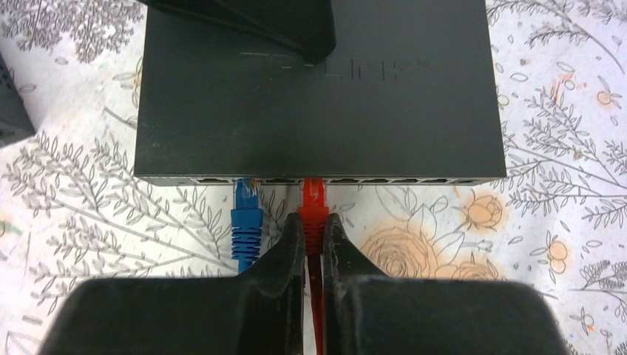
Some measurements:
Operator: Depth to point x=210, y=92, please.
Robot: about 0.135 m
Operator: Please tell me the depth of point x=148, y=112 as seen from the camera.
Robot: about 0.130 m
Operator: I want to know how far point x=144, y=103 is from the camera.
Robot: about 0.130 m
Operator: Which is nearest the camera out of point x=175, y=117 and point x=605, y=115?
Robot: point x=175, y=117
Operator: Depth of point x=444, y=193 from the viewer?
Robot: about 0.164 m
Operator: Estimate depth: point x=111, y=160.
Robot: about 0.147 m
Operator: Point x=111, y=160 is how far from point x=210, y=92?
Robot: about 0.059 m
